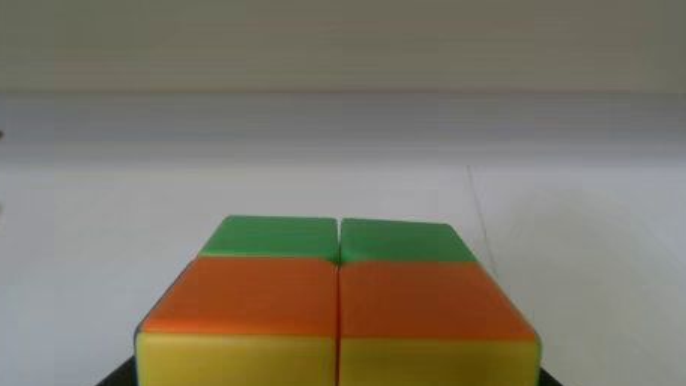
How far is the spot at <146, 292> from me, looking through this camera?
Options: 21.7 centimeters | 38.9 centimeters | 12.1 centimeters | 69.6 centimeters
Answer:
21.7 centimeters
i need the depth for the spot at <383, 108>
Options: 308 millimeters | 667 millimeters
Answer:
308 millimeters
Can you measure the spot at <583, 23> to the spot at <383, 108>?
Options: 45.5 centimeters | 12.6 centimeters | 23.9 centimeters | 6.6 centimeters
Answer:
12.6 centimeters
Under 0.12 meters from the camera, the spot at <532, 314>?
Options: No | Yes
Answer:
No
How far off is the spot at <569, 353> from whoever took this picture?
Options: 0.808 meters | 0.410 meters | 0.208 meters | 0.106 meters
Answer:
0.208 meters
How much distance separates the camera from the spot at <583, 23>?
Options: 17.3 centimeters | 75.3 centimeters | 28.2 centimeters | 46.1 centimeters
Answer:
28.2 centimeters
